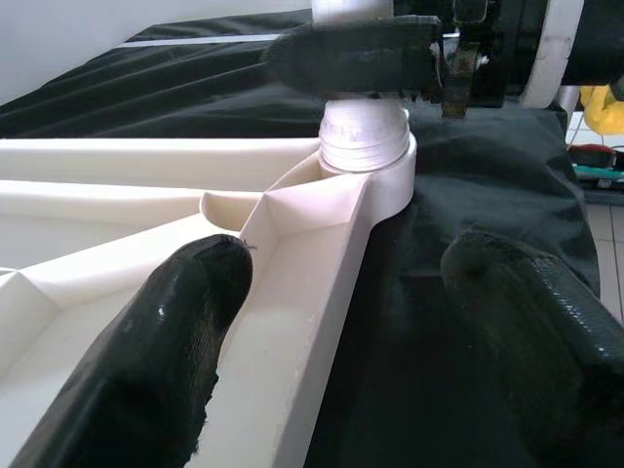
camera depth of the point at (365, 373): 16.8 cm
camera-to-point at (354, 370) distance: 17.0 cm
nearer item, the point at (65, 190) vs the point at (531, 105): the point at (531, 105)
the point at (110, 327) depth: 6.4 cm
depth of the point at (382, 57): 14.0 cm
